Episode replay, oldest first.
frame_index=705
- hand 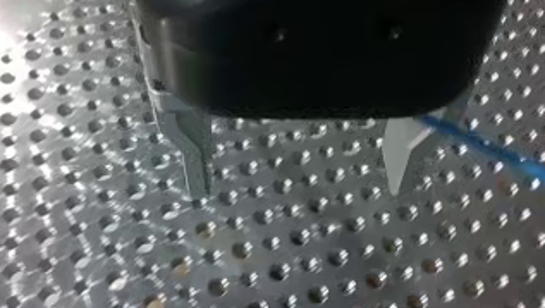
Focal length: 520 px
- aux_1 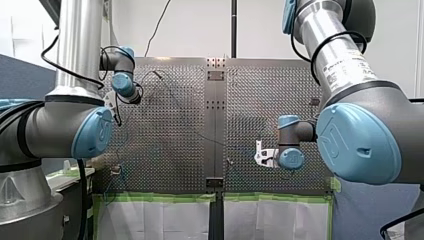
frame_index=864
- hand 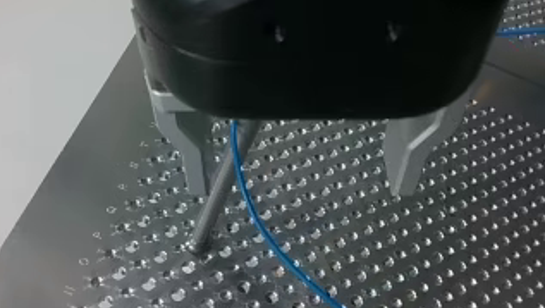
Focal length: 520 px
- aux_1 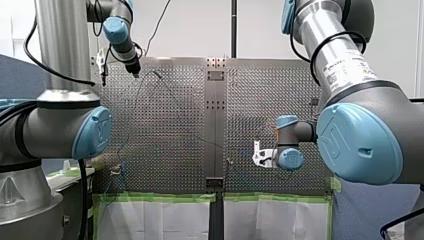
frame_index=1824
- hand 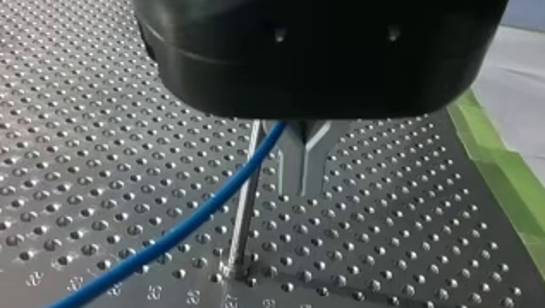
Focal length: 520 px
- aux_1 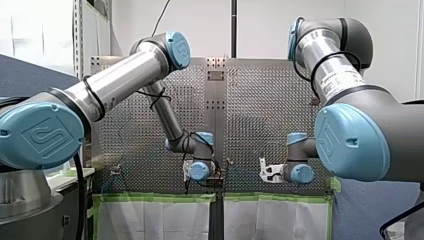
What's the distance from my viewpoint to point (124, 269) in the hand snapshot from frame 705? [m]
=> 0.233 metres
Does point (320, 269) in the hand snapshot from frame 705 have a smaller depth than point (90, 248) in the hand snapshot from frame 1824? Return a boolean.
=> true
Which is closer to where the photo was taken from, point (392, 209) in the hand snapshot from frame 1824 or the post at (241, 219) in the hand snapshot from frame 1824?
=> the post at (241, 219) in the hand snapshot from frame 1824
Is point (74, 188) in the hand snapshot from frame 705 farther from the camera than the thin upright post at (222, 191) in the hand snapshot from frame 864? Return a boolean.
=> false
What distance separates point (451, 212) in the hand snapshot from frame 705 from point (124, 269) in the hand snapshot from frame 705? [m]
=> 0.160 metres
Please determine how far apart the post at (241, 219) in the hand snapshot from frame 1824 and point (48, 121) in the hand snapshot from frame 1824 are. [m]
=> 0.195 metres
